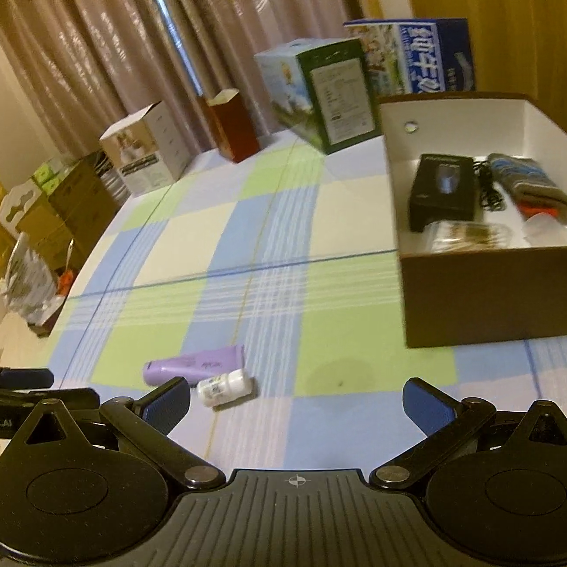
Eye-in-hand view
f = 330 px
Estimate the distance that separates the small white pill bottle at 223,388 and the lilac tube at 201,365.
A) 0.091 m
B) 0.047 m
B
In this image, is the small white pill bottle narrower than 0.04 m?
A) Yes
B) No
A
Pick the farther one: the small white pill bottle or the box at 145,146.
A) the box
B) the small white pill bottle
A
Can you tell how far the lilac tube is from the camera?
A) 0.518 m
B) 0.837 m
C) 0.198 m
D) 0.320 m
D
